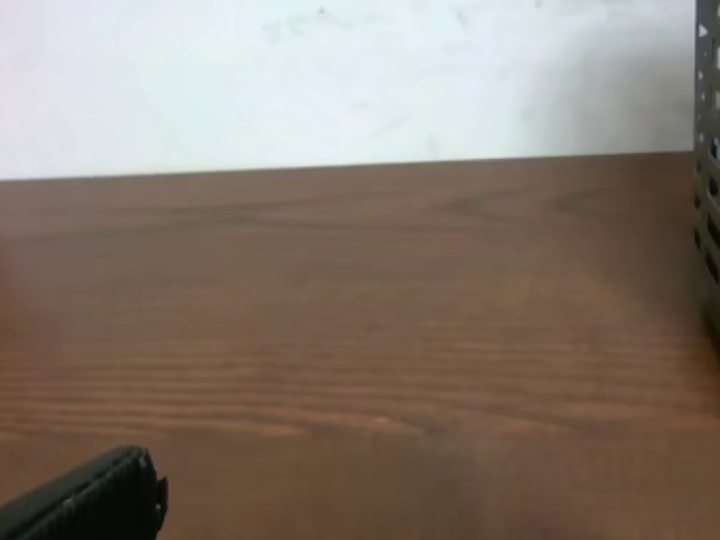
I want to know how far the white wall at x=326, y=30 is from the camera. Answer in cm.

57.3 centimeters

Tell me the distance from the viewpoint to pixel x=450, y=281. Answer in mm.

439 millimeters

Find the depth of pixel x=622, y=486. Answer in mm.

275 millimeters

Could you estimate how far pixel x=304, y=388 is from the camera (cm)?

37.0 centimeters

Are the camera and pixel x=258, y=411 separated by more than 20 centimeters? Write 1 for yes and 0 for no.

1

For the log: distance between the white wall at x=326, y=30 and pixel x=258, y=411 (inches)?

14.3 inches

